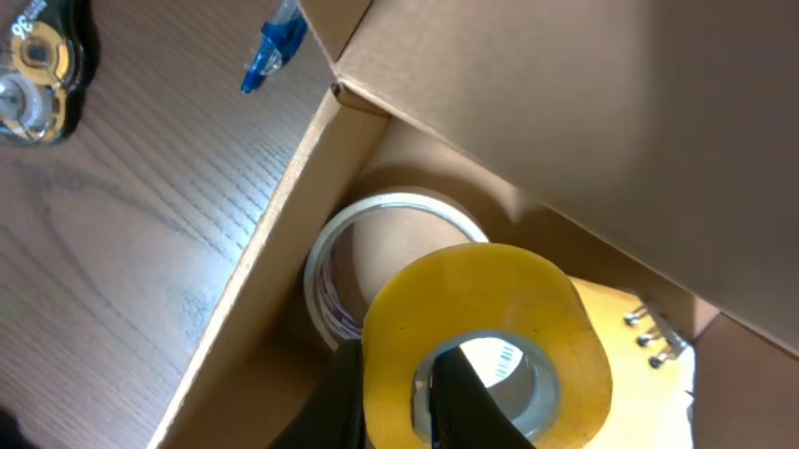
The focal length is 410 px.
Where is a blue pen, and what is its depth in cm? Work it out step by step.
Location: (284, 30)
Opposite edges: (261, 42), (290, 58)
Span in the image = √((290 - 261)² + (58 - 42)²) = 33 px
True span ≈ 1.5 cm
Depth = focal length × true span / span in the image = 410 × 1.5 / 33 = 18.6 cm
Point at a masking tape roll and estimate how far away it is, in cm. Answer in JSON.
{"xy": [481, 287], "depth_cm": 8.3}
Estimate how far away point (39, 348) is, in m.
0.251
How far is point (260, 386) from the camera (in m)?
0.187
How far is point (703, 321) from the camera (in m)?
0.195
